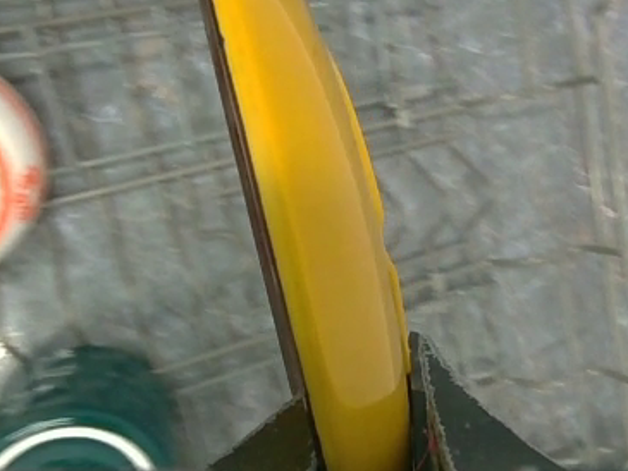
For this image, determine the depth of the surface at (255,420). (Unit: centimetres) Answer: Around 39.9 cm.
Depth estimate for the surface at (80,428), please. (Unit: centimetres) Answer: Roughly 27.8 cm from the viewpoint.
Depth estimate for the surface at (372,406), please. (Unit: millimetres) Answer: Roughly 88 mm.
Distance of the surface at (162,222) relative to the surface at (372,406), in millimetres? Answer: They're about 302 mm apart.
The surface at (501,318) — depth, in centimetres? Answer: 44.2 cm.
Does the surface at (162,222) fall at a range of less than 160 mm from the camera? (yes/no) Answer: no
